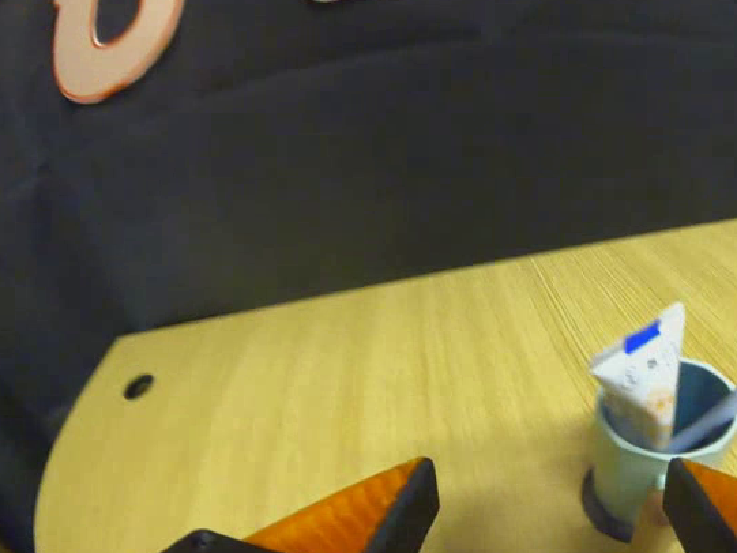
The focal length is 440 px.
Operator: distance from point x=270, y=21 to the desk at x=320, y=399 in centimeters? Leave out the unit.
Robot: 37.6
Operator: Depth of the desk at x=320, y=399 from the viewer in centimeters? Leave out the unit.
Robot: 38.9
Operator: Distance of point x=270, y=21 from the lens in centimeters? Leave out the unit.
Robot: 30.9
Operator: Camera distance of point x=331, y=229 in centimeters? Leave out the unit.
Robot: 42.9
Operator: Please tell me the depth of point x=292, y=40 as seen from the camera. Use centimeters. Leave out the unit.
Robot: 31.9
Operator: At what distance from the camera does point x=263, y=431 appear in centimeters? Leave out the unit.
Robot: 37.2
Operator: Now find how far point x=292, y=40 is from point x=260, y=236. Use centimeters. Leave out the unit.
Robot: 21.4
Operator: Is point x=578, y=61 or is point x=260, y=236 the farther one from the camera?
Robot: point x=260, y=236
